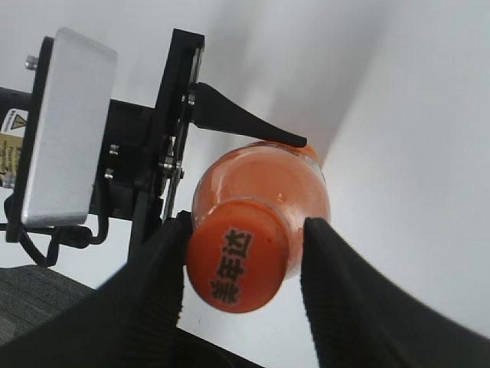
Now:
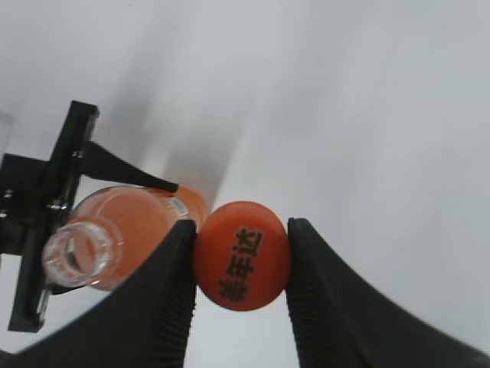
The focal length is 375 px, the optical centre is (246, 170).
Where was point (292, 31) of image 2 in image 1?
out of view
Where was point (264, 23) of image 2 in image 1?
out of view
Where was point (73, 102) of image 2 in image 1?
[175, 30]
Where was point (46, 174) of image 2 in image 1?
[153, 124]
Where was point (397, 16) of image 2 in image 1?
out of view
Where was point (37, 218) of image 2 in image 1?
[148, 179]
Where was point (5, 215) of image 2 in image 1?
[111, 176]
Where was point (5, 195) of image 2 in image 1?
[110, 151]
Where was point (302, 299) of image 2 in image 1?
on the gripper
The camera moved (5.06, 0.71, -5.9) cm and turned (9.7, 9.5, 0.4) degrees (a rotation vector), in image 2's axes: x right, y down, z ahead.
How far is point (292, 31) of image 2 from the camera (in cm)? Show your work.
In image 1: out of view, so can't triangulate
Depth by eye ≈ 40.0 cm
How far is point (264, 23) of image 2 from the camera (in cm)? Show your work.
In image 1: out of view, so can't triangulate
Depth by eye ≈ 40.1 cm
